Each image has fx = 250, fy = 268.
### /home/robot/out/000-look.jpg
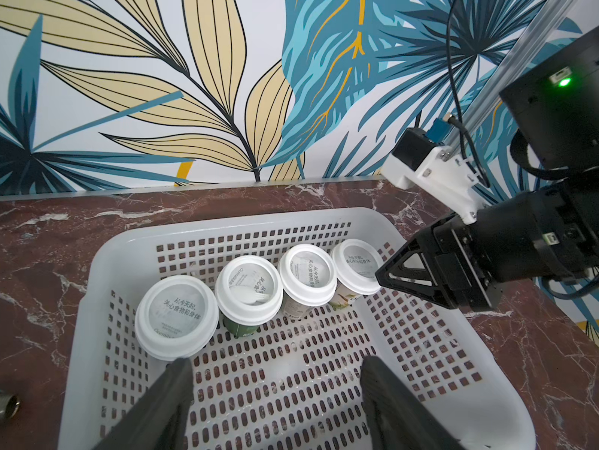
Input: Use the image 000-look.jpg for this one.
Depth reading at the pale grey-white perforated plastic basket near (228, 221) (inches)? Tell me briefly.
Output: 10.9 inches.
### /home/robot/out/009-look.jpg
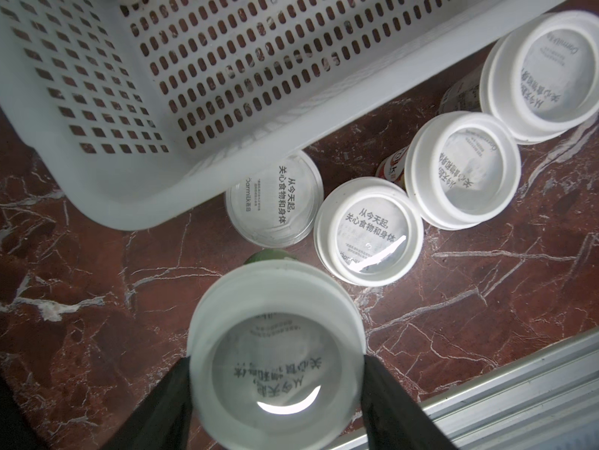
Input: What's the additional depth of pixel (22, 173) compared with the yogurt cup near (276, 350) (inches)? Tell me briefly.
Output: 4.7 inches farther.
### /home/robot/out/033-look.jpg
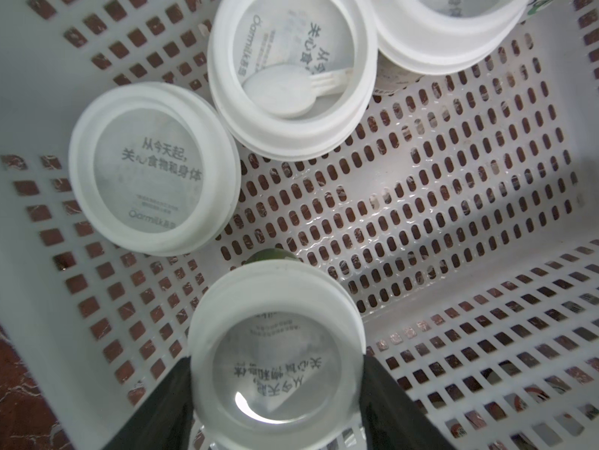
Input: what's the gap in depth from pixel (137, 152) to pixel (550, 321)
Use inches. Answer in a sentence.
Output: Pixel (550, 321) is farther by 2.1 inches.
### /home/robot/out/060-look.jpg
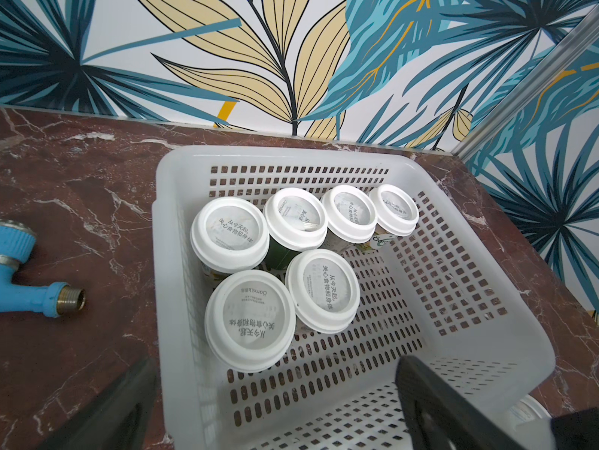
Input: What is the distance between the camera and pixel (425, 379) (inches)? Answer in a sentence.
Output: The camera is 3.3 inches from pixel (425, 379).
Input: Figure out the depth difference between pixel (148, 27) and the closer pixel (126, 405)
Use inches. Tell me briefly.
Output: by 9.3 inches
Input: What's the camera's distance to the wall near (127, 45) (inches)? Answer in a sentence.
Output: I'd say 12.3 inches.
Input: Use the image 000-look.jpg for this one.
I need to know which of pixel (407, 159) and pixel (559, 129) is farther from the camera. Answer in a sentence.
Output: Pixel (407, 159) sits farther back.
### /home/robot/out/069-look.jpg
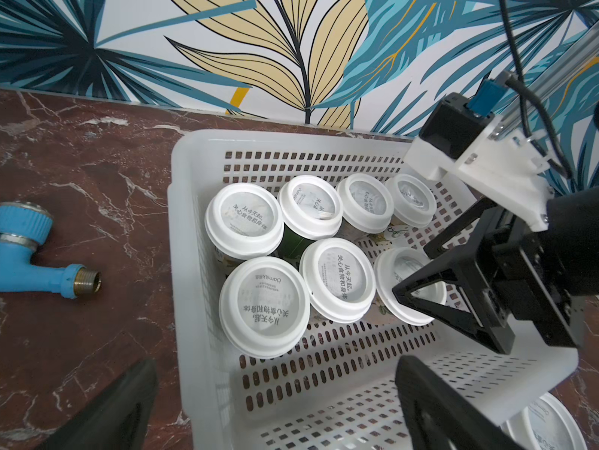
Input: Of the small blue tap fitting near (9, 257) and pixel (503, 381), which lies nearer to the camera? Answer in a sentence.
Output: The small blue tap fitting near (9, 257) is closer to the camera.
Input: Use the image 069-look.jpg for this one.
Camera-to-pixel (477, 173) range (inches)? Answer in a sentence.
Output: I'd estimate 7.1 inches.
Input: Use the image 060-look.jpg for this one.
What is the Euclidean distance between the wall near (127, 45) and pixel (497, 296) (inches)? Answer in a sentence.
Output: I'd say 21.3 inches.
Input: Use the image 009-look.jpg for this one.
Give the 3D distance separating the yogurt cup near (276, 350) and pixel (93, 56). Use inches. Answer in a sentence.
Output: It comes to 8.4 inches.
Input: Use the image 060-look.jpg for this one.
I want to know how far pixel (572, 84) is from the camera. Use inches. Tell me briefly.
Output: 23.4 inches or so.
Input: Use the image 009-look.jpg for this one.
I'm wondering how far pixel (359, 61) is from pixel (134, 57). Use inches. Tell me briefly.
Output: 7.5 inches or so.
